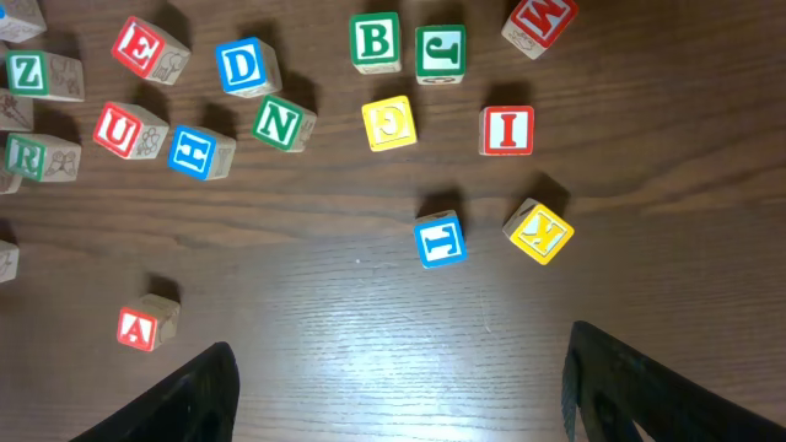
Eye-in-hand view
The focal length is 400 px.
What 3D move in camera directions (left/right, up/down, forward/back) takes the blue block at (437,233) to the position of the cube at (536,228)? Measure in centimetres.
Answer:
right 6.3 cm, up 0.3 cm, back 0.7 cm
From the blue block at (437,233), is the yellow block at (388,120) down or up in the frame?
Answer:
up
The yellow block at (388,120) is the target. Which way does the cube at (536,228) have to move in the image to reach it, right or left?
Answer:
left
